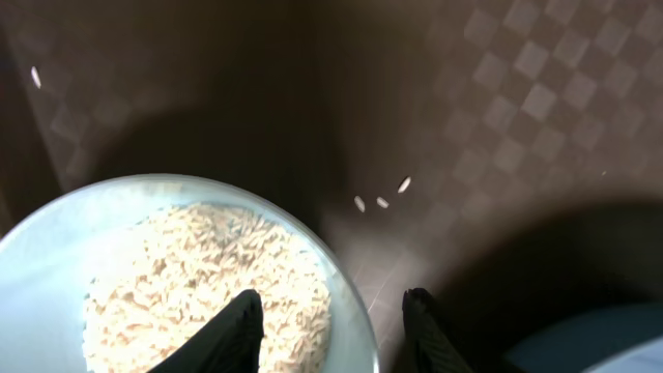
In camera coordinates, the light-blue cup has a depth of 0.103 m.
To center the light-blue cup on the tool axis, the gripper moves 0.085 m to the left and 0.009 m up.
